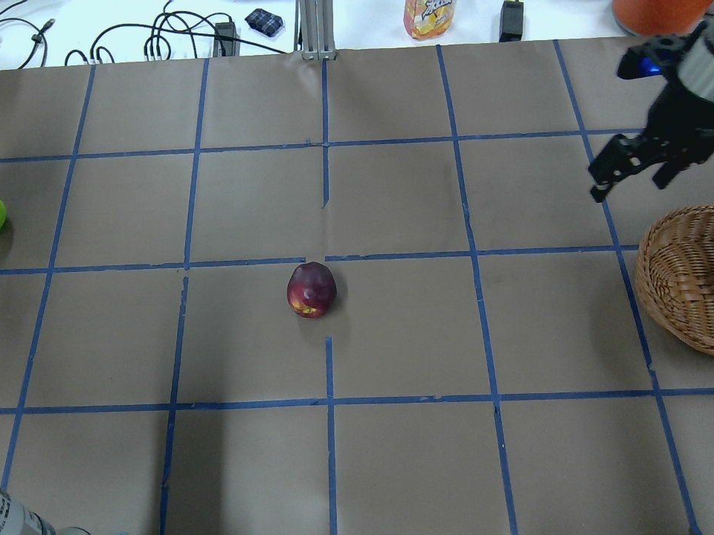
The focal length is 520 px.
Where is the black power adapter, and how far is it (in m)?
(231, 47), 1.160 m
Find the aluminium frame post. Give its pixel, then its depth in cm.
(314, 17), 97.4 cm
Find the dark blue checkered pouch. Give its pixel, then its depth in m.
(268, 24), 1.210 m
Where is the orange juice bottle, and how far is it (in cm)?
(422, 19), 114.7 cm
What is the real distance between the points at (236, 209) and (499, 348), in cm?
50.4
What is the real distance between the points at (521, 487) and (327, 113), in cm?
72.1
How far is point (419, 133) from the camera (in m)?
0.982
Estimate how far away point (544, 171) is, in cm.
93.4
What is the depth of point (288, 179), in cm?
95.4
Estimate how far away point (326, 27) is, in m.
0.995
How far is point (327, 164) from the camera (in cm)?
96.4
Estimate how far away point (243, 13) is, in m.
1.243
